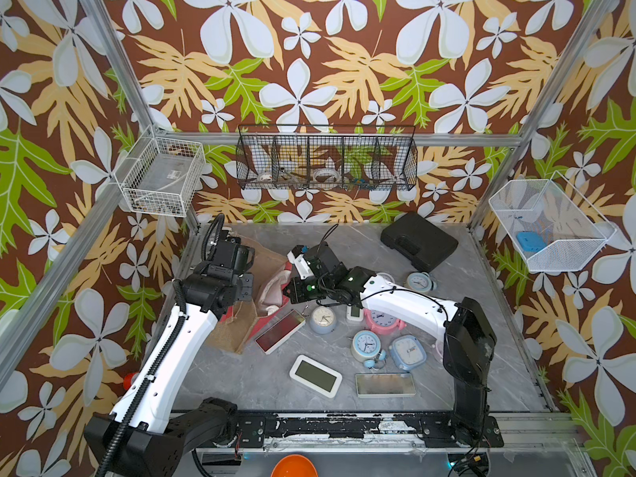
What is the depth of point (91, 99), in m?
0.70
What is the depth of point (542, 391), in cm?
85.2
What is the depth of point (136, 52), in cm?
77.1
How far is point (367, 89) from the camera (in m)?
0.84
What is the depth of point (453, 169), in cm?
106.2
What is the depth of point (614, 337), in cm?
65.4
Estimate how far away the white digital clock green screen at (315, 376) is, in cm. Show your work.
True size ≈ 14.2 cm
Opposite edges: (292, 363), (338, 388)
Size in pixels = √((338 - 292)² + (388 - 363)²) = 52 px
Focal length ≈ 290 px
Depth = focal length · true size / size in pixels = 290 · 14.2 / 52 = 79.2 cm
